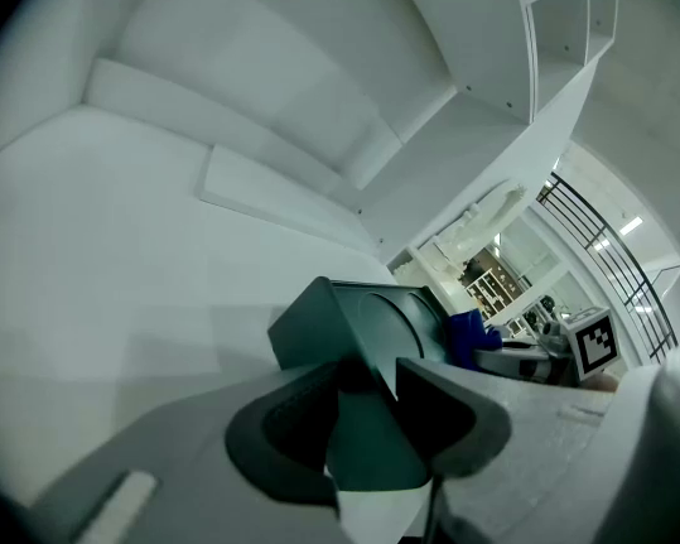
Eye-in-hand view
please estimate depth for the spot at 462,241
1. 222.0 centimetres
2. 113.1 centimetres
2.
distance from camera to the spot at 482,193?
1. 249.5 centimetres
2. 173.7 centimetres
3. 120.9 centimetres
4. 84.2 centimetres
4.
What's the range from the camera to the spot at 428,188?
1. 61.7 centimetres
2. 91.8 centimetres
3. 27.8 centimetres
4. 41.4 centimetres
4.
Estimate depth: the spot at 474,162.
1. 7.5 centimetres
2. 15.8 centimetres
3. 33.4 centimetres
3.
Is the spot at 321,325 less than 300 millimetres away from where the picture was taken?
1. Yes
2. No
1.
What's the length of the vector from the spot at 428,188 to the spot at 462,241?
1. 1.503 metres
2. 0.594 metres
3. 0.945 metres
3.
